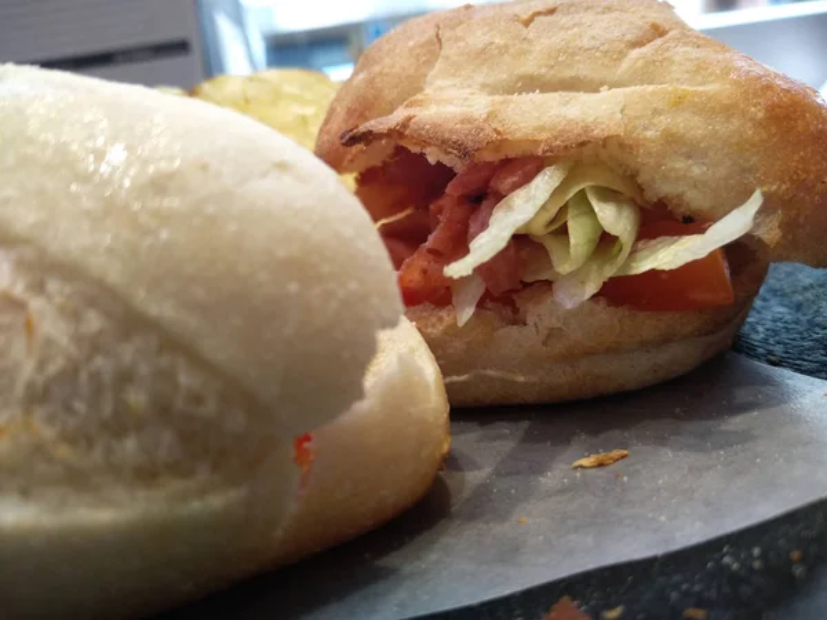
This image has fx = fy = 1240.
**Question:** Does the bacon slice at (455, 229) fit in 7 cm of space side to side? Answer in JSON.
**Answer:** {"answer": true}

**Question:** From where this photo was taken, how far away is the red tomato wedge at (674, 281) (cm)? Answer in JSON.
**Answer:** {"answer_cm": 28.2}

**Question:** Which sits closer to the camera, the potato chip at (276, 99) or the shredded lettuce at (585, 234), in this frame? Answer in JSON.
**Answer:** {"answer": "shredded lettuce"}

**Question:** Compute the depth of the sandwich bottom bun at (580, 343) in camera coordinates. In cm, please. Answer in JSON.
**Answer:** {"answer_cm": 28.5}

